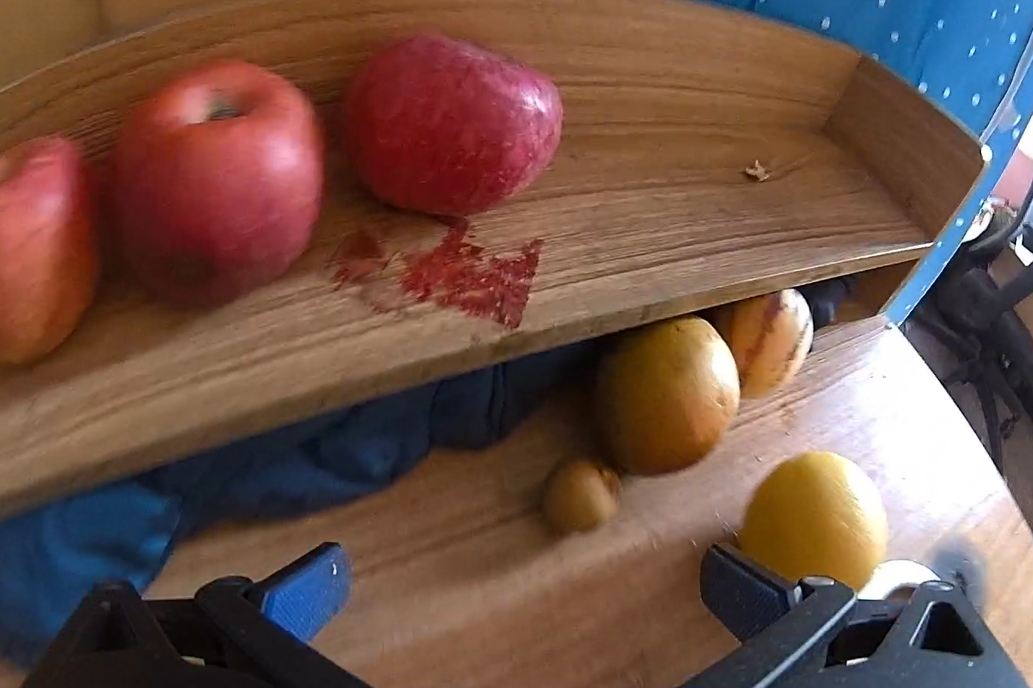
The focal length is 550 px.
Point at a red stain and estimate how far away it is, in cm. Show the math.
Location: (473, 280)
Edge pixels: (412, 253), (530, 285)
Span in pixels = √((530 − 412)² + (285 − 253)²) = 122 px
Physical span ≈ 3.8 cm
Depth = focal length × physical span / span in pixels = 550 × 3.8 / 122 = 17.1 cm
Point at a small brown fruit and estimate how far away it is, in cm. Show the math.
Location: (580, 488)
Edge pixels: (543, 496), (617, 496)
Span in pixels = 617 − 543 = 74 px
Physical span ≈ 2.5 cm
Depth = focal length × physical span / span in pixels = 550 × 2.5 / 74 = 18.6 cm
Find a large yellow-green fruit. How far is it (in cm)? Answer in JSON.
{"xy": [667, 394], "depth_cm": 18.6}
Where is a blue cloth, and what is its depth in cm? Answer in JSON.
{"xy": [333, 455], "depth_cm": 17.4}
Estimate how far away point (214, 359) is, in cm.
13.3
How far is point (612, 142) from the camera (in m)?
0.220
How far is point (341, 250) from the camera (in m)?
0.160
